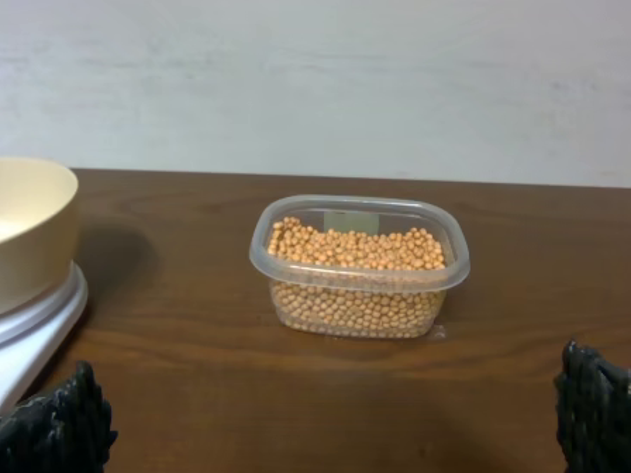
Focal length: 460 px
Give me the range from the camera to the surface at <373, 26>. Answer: 52.5 cm
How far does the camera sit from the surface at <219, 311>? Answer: 37.5 cm
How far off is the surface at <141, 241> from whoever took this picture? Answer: 47.0 cm
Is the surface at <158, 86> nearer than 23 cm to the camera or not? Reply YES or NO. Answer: NO
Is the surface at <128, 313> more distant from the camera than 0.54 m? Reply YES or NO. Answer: NO
